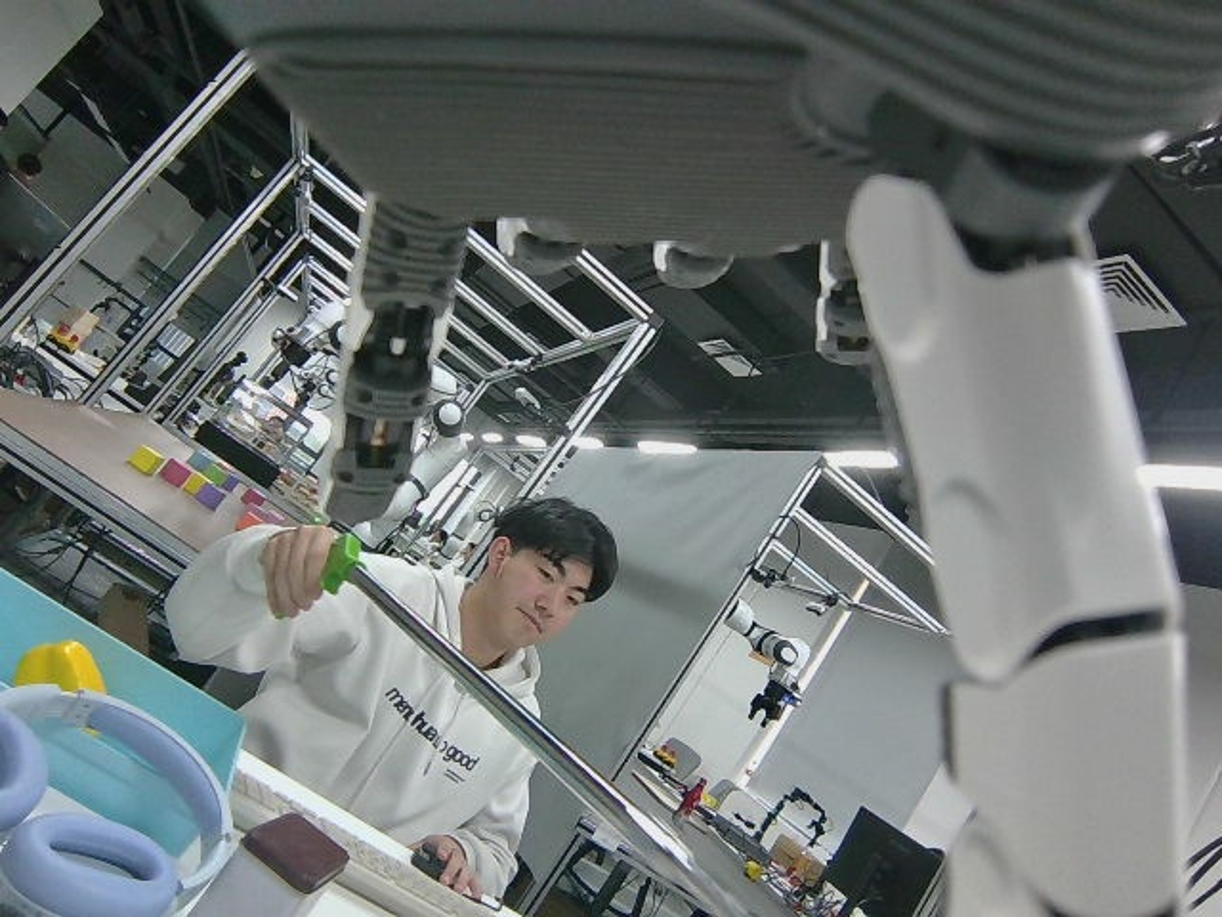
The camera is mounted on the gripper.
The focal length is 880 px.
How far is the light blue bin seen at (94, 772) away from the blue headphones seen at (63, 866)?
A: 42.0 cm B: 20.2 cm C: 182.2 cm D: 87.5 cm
B
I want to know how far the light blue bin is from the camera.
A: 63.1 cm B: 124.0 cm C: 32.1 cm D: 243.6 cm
A
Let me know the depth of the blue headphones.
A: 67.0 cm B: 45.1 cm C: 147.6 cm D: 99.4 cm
B
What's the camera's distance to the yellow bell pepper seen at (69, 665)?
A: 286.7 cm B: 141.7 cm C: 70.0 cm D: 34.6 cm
C
